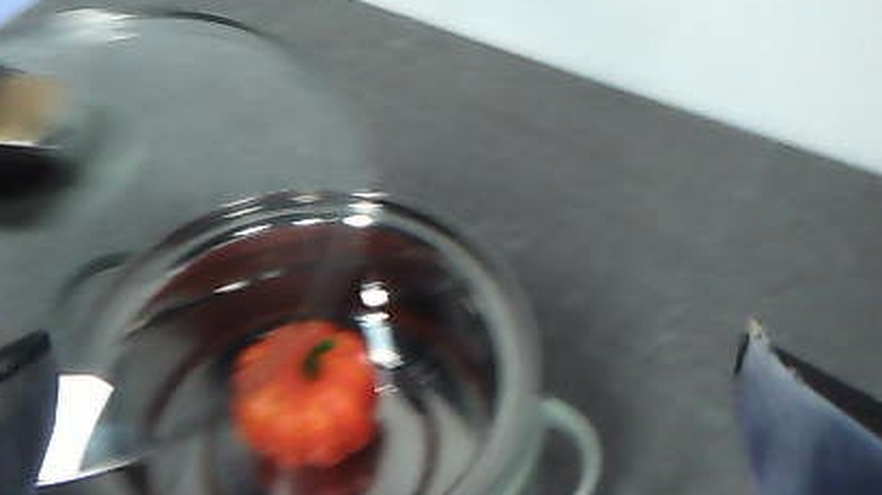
(1) Work out how far left or right the pumpkin at (306,394) is from the claw. (Unit: cm) Round it.
Solution: Left 5 cm.
(2) How far forward, along the gripper's axis, is the pumpkin at (306,394) from the tips of the jaws? (Unit: cm) Round it.
Solution: 31 cm.
